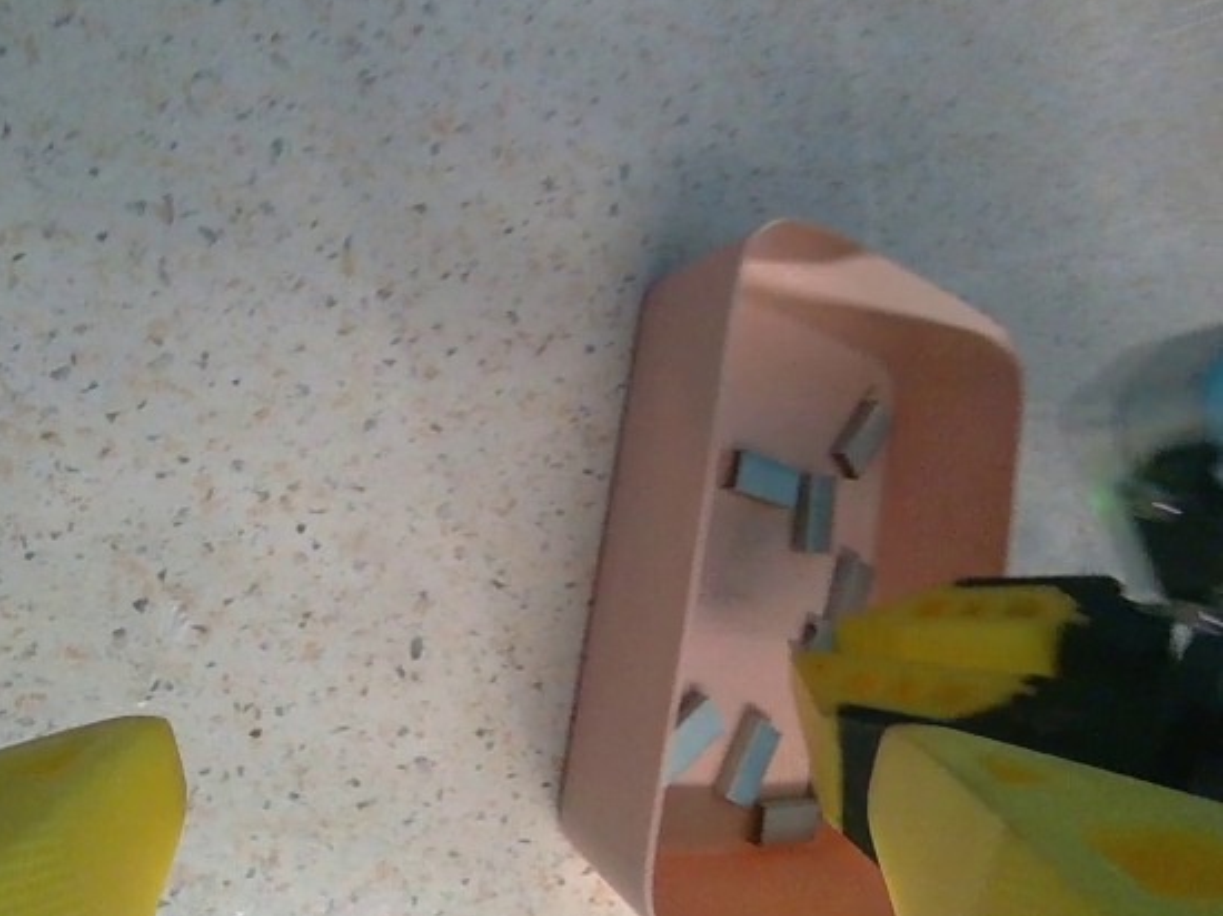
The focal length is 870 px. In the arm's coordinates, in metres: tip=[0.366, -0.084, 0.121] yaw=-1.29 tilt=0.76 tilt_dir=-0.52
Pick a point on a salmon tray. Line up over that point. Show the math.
Salmon tray: at (614, 585)
Spot straight below the gripper: (236, 620)
Offset right in the picture ≈ 0.093 m
Offset up in the picture ≈ 0.002 m
Picture right, in the arm's axes = (cos(yaw), sin(yaw)) = (cos(-1.29), sin(-1.29)) = (0.277, -0.961)
Picture up, in the arm's axes = (-sin(yaw), cos(yaw)) = (0.961, 0.277)
Move = offset right × picture right + offset up × picture up = 0.093 × (0.277, -0.961) + 0.002 × (0.961, 0.277) = (0.028, -0.089) m
Target = tip + move = (0.366, -0.084) + (0.028, -0.089) = (0.394, -0.173) m
Length of the move = √(0.028² + (-0.089)²) = 0.093 m
Lined up before moving (within 0.02 m)? 0.093 ≥ 0.02, so no
